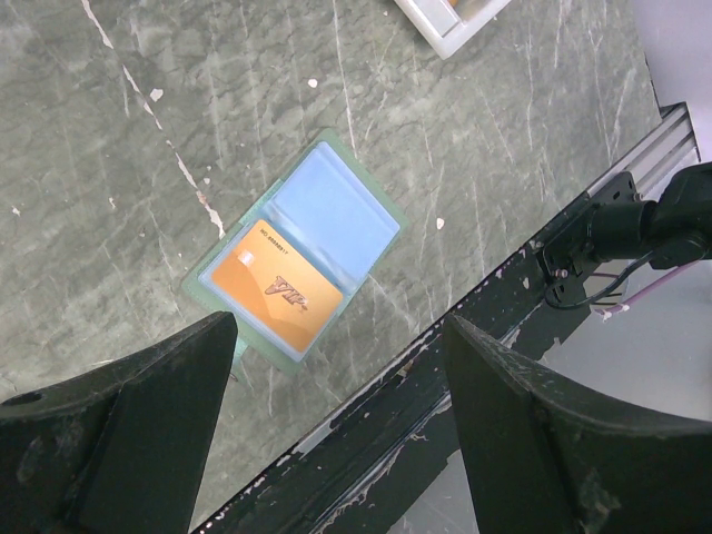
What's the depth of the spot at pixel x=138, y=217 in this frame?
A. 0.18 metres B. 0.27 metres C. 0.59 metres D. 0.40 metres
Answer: B
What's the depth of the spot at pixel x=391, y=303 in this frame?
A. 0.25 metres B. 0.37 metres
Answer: B
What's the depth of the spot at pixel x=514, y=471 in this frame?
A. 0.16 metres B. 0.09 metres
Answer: B
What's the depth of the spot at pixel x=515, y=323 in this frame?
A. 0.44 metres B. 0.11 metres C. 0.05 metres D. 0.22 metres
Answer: A
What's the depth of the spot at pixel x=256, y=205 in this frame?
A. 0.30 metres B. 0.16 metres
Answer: A
